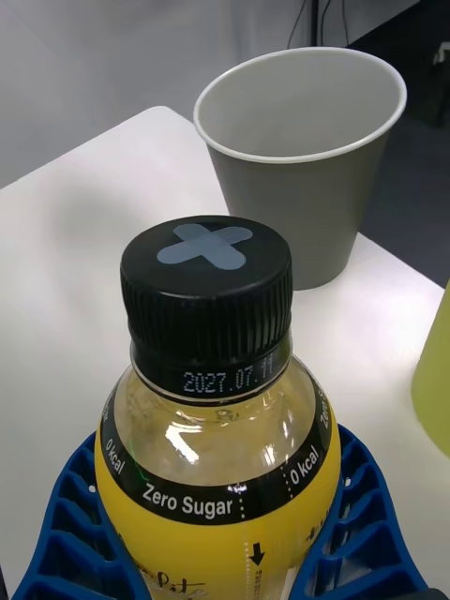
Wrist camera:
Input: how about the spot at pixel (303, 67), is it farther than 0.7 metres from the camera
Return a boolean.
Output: False
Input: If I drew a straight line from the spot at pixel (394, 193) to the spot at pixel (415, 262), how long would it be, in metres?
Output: Approx. 0.379 metres.
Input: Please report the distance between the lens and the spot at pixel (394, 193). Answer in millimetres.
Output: Approx. 1568 millimetres.
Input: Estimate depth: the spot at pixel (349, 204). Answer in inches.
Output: Approx. 15.0 inches.
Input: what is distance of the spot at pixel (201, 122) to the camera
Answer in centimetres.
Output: Approx. 37.9 centimetres.
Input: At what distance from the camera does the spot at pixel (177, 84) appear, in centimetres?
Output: Approx. 174.4 centimetres.
